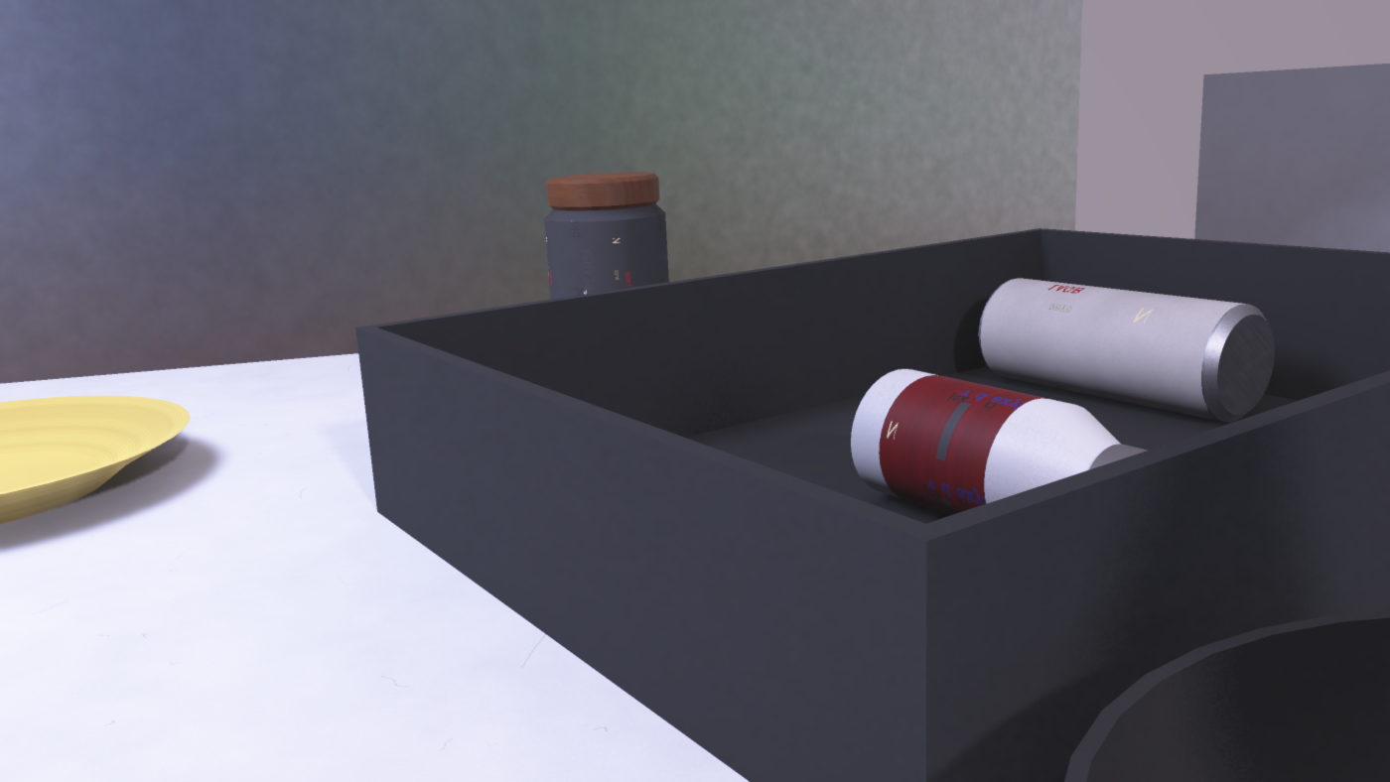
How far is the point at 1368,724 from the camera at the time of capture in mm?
216

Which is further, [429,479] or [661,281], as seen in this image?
[661,281]

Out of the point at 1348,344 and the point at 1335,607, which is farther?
the point at 1348,344

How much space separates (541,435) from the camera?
0.324 meters

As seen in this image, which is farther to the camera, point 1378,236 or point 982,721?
point 1378,236

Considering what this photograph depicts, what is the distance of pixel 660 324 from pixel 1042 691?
31.2 cm

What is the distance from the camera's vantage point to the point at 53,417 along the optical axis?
1.901 ft

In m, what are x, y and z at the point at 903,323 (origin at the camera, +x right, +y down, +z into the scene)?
(0.109, -0.036, 0.603)

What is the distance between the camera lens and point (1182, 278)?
1.924ft

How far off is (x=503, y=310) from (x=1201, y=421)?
0.315 meters

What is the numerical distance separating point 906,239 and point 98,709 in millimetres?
4314

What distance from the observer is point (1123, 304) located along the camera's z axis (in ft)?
1.773

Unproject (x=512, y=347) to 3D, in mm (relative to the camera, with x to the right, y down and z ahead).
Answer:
(-75, -18, 477)

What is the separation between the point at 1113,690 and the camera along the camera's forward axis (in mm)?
244

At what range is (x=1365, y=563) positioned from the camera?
0.991 ft

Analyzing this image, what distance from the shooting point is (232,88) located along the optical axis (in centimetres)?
275.1

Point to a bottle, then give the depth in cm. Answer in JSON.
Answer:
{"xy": [970, 441], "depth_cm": 38.3}

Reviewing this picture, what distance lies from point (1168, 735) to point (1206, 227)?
0.785 metres
